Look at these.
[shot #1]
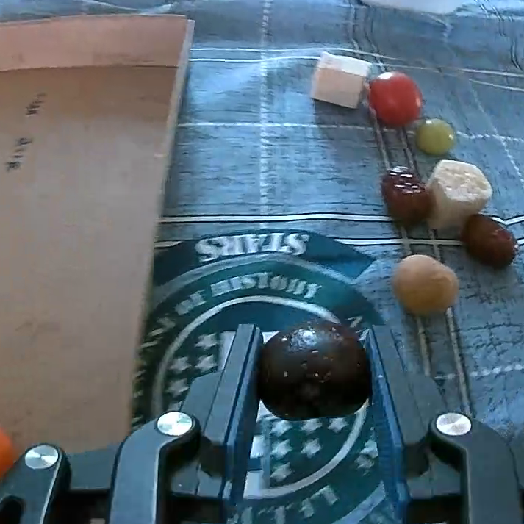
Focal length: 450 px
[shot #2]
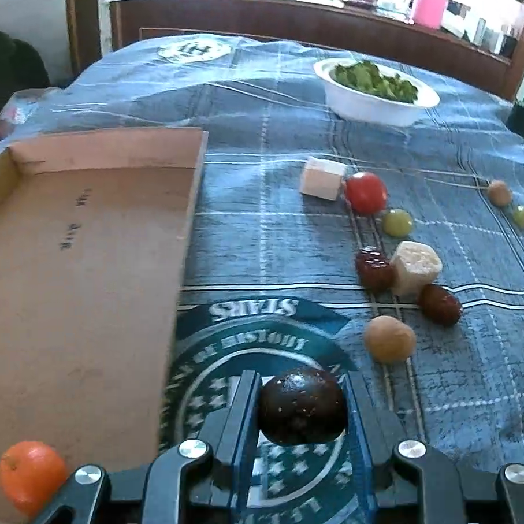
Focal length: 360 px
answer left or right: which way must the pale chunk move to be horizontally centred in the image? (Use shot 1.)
left
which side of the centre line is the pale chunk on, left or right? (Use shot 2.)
right
